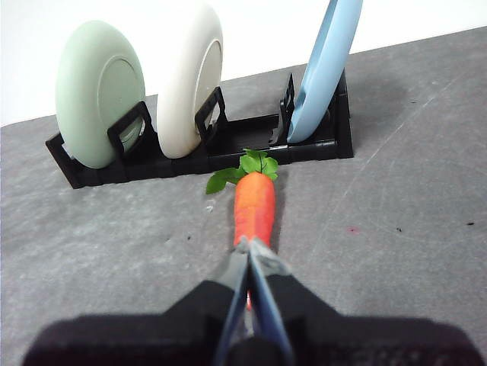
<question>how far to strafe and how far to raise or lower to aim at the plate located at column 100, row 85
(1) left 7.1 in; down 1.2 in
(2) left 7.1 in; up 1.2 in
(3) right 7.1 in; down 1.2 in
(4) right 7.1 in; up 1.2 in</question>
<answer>(2) left 7.1 in; up 1.2 in</answer>
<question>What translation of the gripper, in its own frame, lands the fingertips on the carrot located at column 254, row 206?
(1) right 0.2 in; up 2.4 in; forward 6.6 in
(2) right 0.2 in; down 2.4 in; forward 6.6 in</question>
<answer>(2) right 0.2 in; down 2.4 in; forward 6.6 in</answer>
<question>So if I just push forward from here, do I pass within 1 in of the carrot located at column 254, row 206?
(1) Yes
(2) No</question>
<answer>(2) No</answer>
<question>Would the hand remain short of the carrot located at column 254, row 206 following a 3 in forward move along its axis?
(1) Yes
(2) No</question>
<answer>(1) Yes</answer>
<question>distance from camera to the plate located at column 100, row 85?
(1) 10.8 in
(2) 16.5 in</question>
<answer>(2) 16.5 in</answer>
